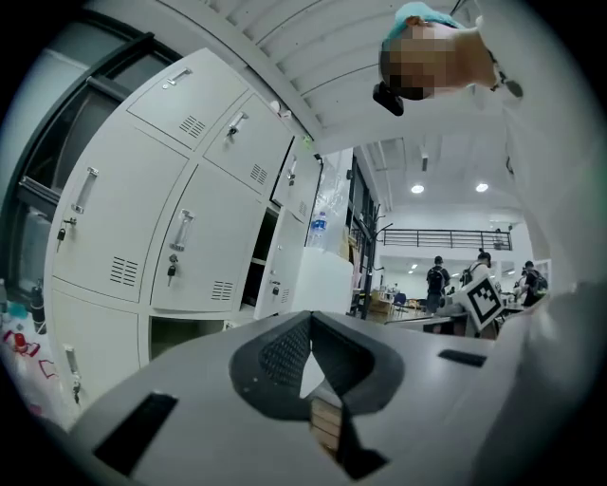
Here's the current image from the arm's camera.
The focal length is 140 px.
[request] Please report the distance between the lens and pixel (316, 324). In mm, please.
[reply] Approximately 95 millimeters.
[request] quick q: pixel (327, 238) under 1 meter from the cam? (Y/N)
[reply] Y
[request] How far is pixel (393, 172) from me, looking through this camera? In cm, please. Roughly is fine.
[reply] I'd estimate 427 centimeters.
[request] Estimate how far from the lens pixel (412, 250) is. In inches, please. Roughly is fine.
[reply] Roughly 195 inches from the viewpoint.
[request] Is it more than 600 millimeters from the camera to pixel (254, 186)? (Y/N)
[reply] N
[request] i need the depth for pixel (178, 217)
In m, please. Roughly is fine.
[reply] Close to 0.31 meters.
